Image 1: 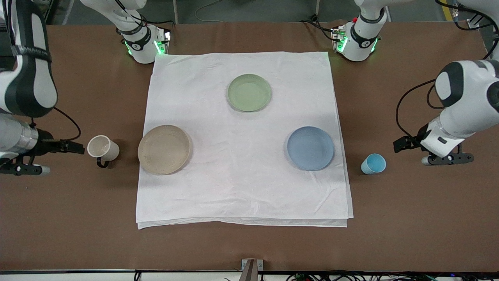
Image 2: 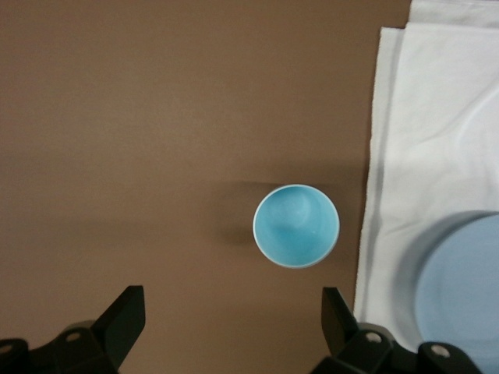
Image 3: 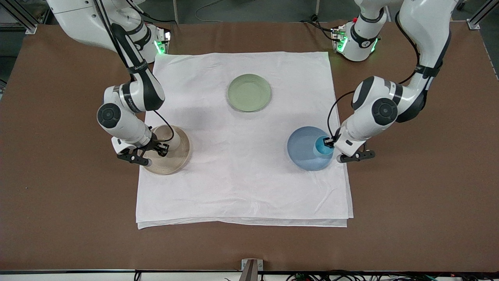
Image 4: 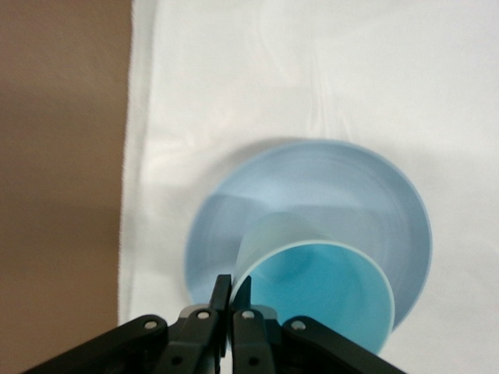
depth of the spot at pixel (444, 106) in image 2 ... 331 millimetres
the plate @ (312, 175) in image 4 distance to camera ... 235 millimetres
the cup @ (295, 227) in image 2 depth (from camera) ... 346 millimetres
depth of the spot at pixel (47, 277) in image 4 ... 240 millimetres
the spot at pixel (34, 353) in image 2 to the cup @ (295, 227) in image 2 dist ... 275 millimetres
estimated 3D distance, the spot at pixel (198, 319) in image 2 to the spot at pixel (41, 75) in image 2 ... 327 millimetres
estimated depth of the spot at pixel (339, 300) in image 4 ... 196 millimetres
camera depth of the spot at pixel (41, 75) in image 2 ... 329 millimetres
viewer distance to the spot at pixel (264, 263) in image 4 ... 238 millimetres
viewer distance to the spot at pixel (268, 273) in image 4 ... 238 millimetres
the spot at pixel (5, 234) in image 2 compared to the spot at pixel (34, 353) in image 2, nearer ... the spot at pixel (34, 353) in image 2
